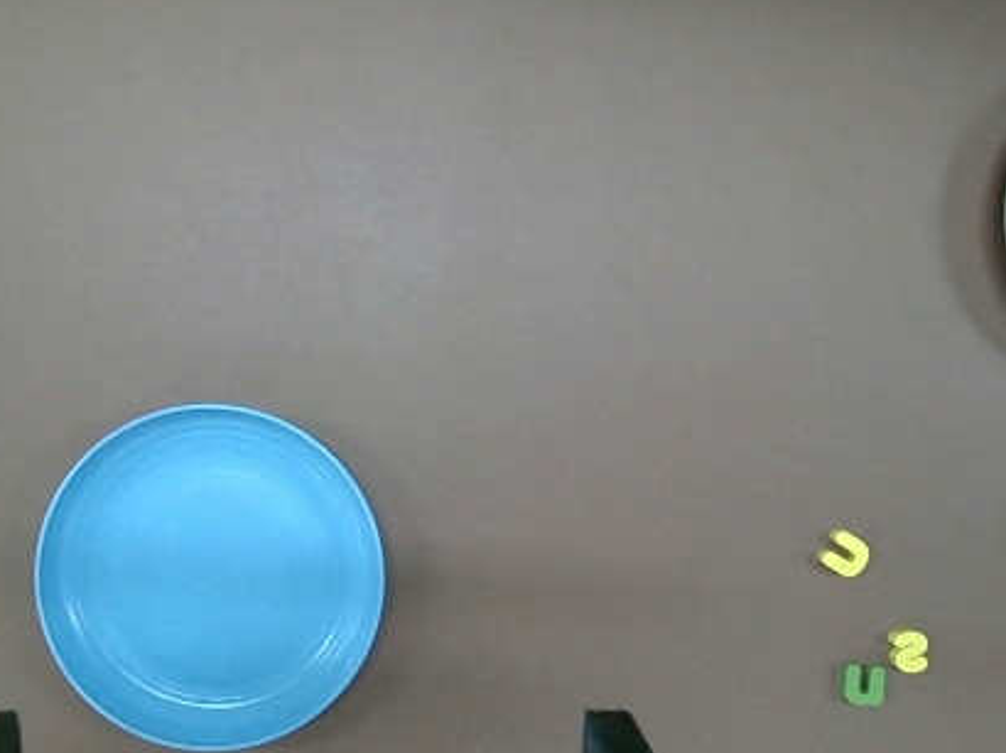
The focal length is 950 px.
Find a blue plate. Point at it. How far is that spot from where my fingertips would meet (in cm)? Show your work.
Where the fingertips would meet: pixel (306, 731), depth ≈ 16.4 cm
Blue plate: pixel (207, 550), depth ≈ 55.7 cm
Forward = object depth − fingertip depth = 55.7 − 16.4 = 39.3 cm
Right of the fingertips ≈ -8.2 cm
Down from the fingertips ≈ 4.2 cm
Straight-line distance = √(forward² + right² + down²) = √(39.3² + (-8.2)² + 4.2²) = 40.4 cm
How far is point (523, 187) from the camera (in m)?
0.56
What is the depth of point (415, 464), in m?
0.56
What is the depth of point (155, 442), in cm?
55.2
